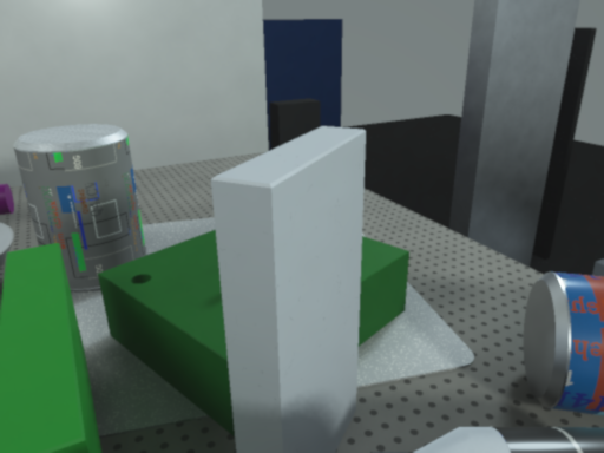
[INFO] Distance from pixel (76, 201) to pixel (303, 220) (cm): 23.4
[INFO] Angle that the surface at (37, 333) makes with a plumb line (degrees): 90
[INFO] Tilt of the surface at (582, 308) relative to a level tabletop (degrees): 30
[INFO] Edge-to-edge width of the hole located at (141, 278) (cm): 1.2
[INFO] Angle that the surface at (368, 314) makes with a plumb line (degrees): 0
